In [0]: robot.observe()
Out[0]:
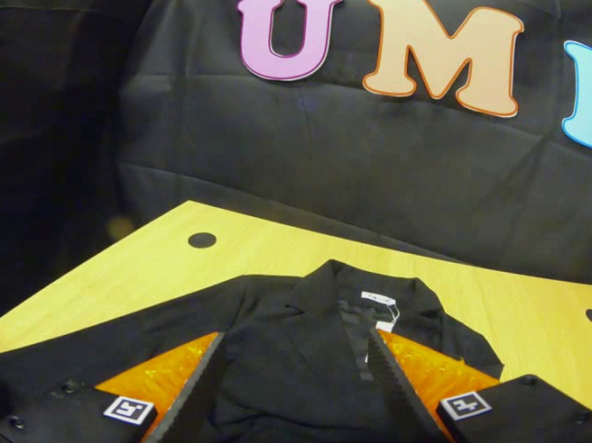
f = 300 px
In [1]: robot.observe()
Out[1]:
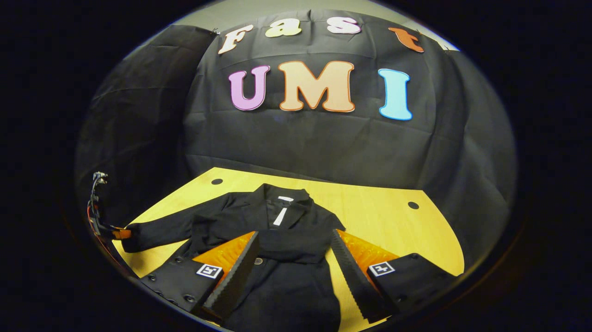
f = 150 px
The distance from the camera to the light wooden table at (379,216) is 43 centimeters.
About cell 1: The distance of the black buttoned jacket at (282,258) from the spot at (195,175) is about 112 centimeters.
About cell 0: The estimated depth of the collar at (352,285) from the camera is 44 centimeters.
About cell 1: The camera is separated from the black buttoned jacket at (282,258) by 29 centimeters.
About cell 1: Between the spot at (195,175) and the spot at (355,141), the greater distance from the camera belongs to the spot at (195,175).
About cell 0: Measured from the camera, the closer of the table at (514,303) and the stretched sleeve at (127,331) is the stretched sleeve.
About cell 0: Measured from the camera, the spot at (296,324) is 36 centimeters away.
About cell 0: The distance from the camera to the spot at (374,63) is 57 centimeters.
